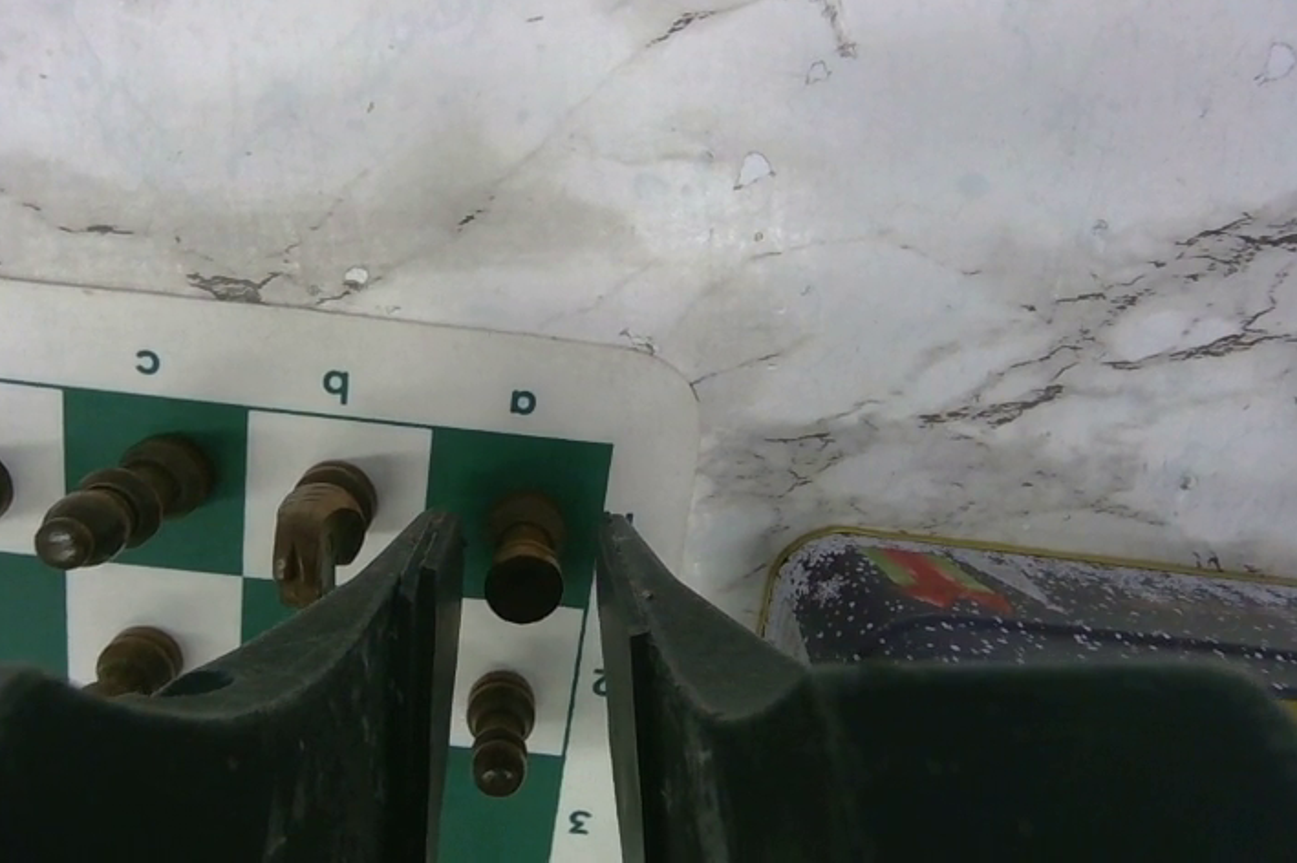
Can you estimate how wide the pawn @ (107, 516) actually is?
Around 15 mm.

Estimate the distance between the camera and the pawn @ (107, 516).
Around 128 mm.

